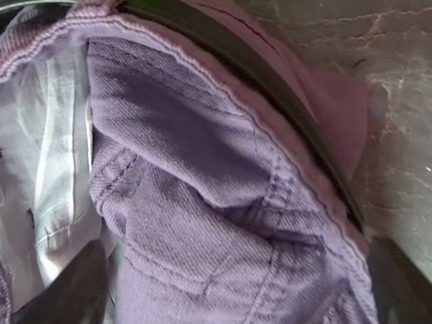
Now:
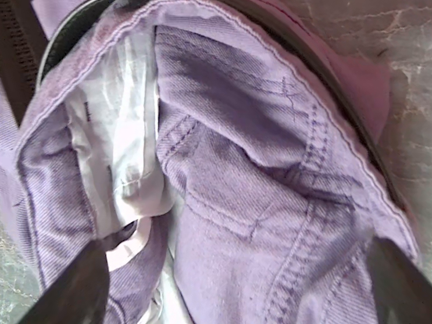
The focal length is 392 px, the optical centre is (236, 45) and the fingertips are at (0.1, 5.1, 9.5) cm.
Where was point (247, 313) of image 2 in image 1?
out of view
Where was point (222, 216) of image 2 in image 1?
[169, 272]
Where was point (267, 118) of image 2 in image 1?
[224, 144]
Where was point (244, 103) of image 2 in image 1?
[196, 128]
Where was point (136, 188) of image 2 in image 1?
[65, 237]
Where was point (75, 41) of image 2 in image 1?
out of view
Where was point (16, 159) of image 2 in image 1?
out of view
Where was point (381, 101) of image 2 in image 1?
[358, 120]
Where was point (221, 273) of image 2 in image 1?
out of view
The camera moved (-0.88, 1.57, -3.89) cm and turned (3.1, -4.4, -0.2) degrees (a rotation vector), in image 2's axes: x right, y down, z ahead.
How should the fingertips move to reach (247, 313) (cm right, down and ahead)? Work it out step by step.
Match in image 1: out of view, so can't triangulate
Depth ≈ 20.4 cm
Right of the camera ≈ 0.6 cm
Down from the camera ≈ 13.0 cm
Offset = (right, down, depth) - fingertips = (0.6, 13.0, 20.4) - (0.1, 5.1, 9.5) = (0.5, 7.9, 10.9) cm
Would the fingertips close on that exact spot? no
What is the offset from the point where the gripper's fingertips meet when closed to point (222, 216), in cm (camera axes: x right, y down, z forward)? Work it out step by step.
Match in image 1: (169, 272)
Lens distortion: small
Corrected for the turn = (169, 272) rotated by (-3.1, 4.4, 0.2) degrees = (197, 299)
Disparity in y = 299 - 216 = 83 px
Pixels from centre = 299 - 45 = 254 px
Depth = (focal length × move down - pixels from centre × move ahead) / disparity = (392 × 1.57 - 254 × (-3.89)) / 83 = (615.44 - (-988.06)) / 83 = 1603.5 / 83 = 19.3 cm
Right of the camera ≈ -0.7 cm
Down from the camera ≈ 7.8 cm
Offset = (right, down, depth) - fingertips = (-0.7, 7.8, 19.3) - (0.1, 5.1, 9.5) = (-0.8, 2.7, 9.8) cm
Would the fingertips close on that exact spot? no
